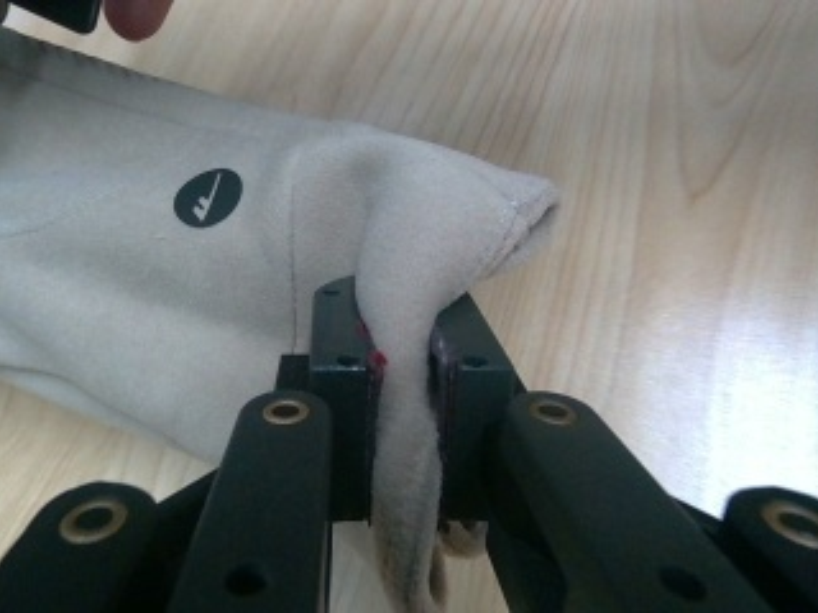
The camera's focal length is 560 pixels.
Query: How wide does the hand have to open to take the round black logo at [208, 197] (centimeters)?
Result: 1.7 centimeters
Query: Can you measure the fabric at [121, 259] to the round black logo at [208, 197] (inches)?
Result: 1.0 inches
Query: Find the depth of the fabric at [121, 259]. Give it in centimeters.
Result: 13.6 centimeters
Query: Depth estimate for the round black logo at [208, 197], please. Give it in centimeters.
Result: 13.6 centimeters
